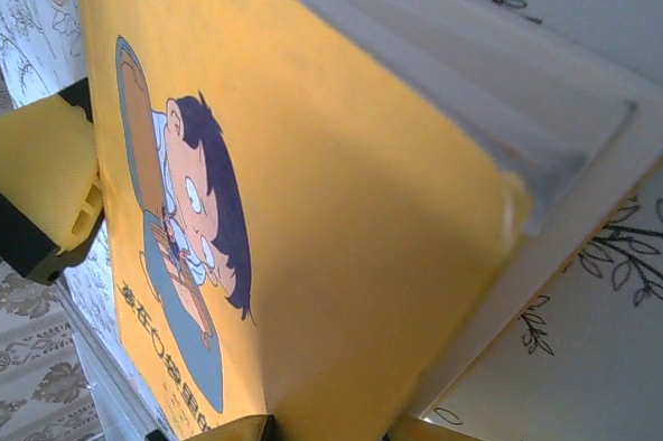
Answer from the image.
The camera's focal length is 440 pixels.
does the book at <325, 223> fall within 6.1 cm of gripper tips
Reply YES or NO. YES
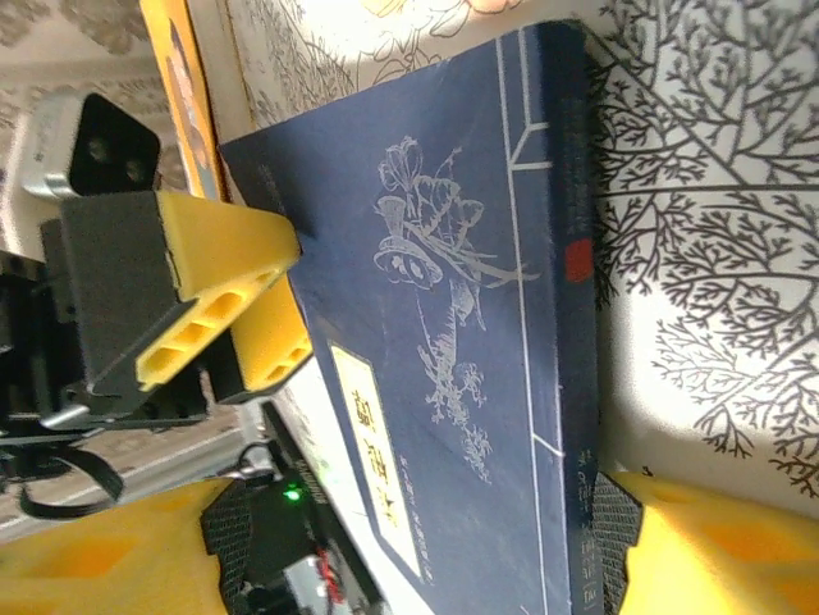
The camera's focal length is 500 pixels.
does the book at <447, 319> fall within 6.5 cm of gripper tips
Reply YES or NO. YES
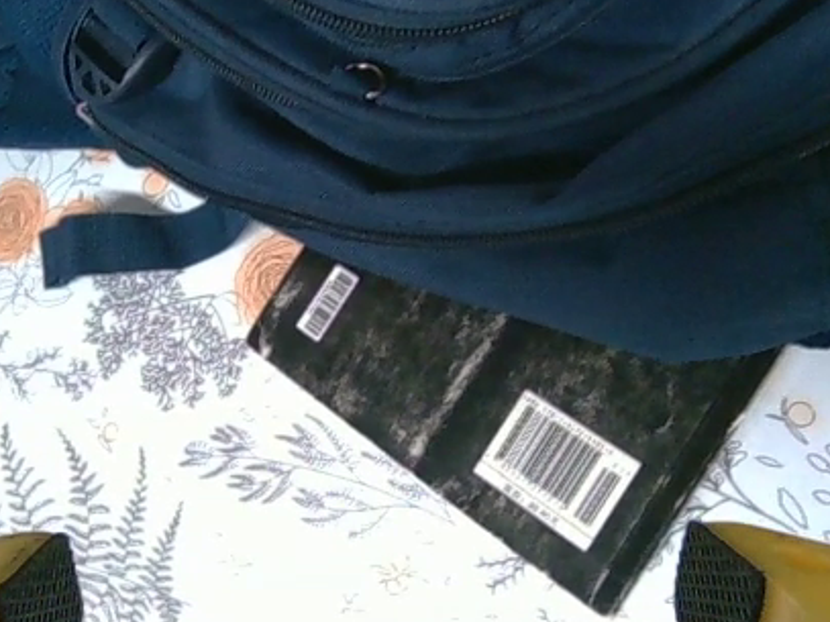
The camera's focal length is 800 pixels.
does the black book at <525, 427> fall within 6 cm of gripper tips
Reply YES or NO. NO
